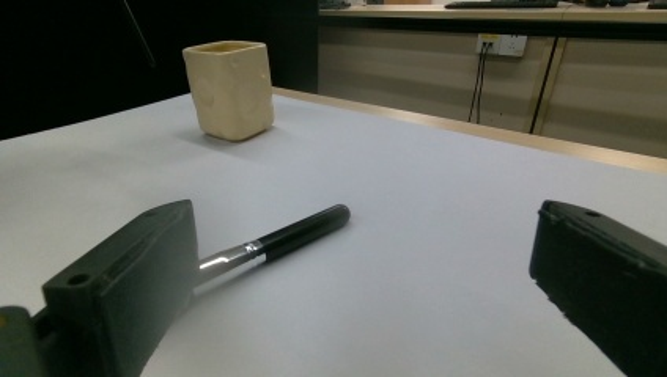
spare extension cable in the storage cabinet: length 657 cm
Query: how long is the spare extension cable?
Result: 657 cm
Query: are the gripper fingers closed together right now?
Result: no, they're open
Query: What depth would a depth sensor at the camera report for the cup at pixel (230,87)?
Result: around 0.394 metres
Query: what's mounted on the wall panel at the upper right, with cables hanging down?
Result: a power outlet
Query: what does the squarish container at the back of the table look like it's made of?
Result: glazed ceramic
